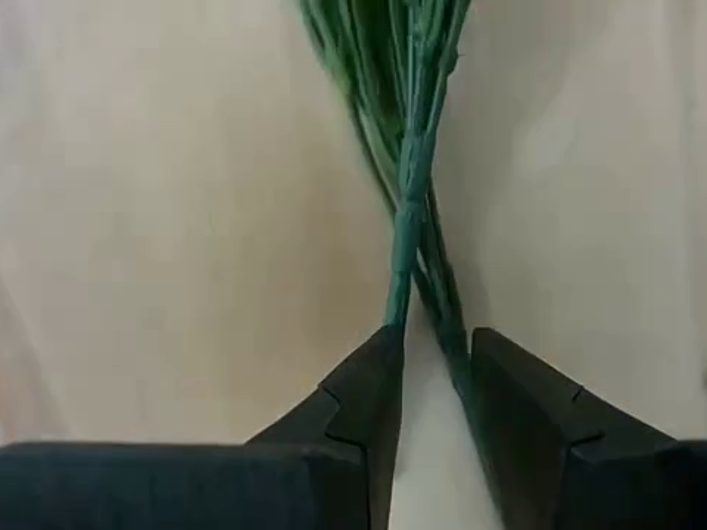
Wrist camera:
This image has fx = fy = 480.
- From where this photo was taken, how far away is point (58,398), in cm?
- 12.2 cm
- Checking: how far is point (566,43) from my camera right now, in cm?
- 11.3 cm
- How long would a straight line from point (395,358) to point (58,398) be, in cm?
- 8.7 cm
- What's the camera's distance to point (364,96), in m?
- 0.110 m
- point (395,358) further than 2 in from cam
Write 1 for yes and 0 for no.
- 1
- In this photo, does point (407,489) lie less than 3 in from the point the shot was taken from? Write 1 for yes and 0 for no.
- 0
